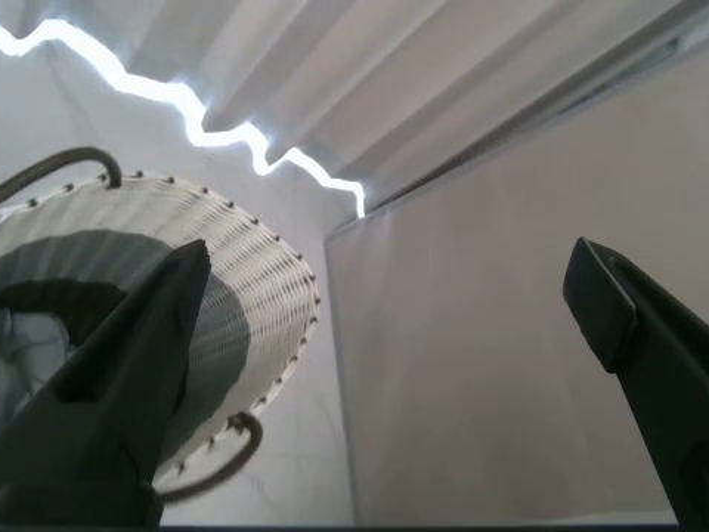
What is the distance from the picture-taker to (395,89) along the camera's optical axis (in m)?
1.179

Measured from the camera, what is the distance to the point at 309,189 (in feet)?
4.609

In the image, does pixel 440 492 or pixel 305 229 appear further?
pixel 305 229

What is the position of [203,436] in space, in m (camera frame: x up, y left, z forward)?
(-0.200, 0.178, 0.556)

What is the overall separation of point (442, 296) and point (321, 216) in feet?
1.584

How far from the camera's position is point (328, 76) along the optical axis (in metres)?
1.126

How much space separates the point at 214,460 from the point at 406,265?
2.518ft

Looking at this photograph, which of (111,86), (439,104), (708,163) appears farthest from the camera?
(439,104)

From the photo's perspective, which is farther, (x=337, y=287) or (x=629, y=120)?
(x=337, y=287)

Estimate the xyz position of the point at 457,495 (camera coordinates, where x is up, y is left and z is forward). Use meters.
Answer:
(-0.441, -0.196, 0.911)

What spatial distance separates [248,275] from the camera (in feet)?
2.280

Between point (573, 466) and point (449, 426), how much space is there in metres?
0.246

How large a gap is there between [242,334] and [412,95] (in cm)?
78.0

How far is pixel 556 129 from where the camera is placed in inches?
39.74

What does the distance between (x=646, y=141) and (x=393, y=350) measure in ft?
2.198

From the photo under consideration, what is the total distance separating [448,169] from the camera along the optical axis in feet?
4.494

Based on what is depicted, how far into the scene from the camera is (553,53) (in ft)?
3.656

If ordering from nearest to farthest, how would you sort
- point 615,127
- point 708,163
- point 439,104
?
point 708,163 < point 615,127 < point 439,104

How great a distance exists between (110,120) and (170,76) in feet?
0.613

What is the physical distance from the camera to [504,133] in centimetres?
127.7

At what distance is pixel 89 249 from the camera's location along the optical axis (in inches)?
24.76

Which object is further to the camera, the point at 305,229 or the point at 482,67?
the point at 305,229

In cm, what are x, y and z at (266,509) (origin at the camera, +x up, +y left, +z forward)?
(-48.8, 17.7, 95.1)
